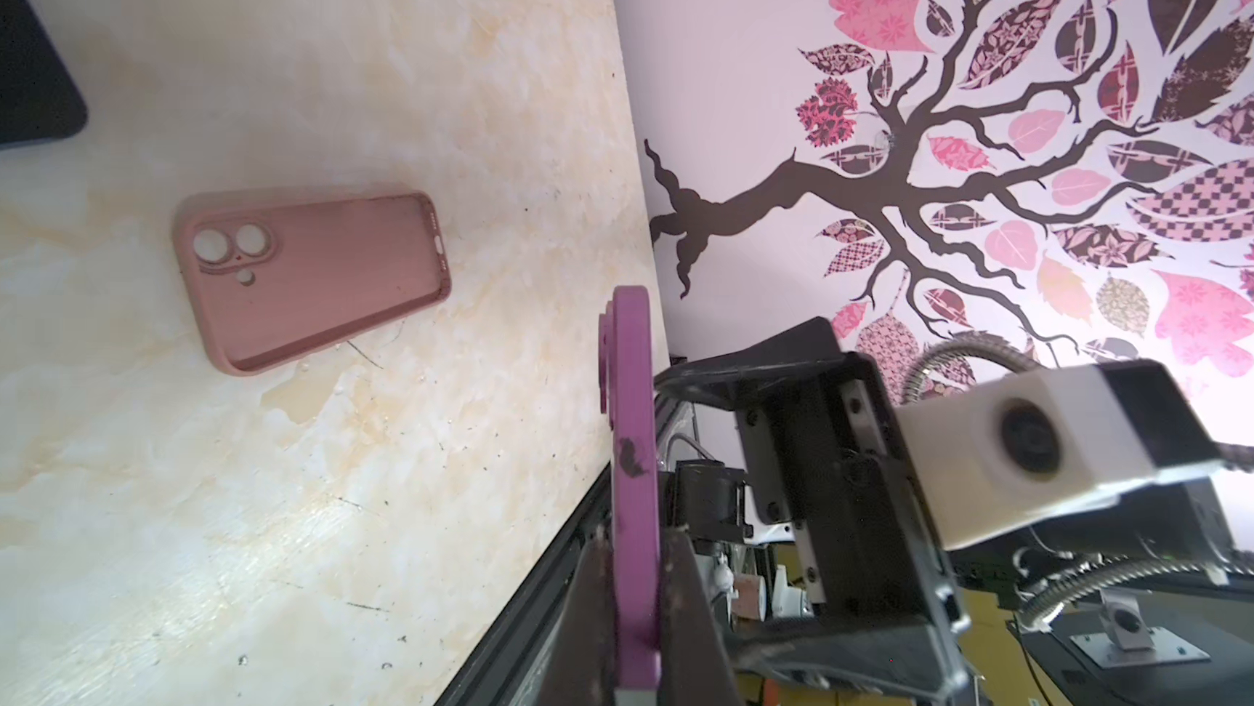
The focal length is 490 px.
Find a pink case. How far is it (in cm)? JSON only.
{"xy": [347, 268], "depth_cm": 28.8}
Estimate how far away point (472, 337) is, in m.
0.381
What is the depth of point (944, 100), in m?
0.636
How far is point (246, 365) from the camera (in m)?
0.235
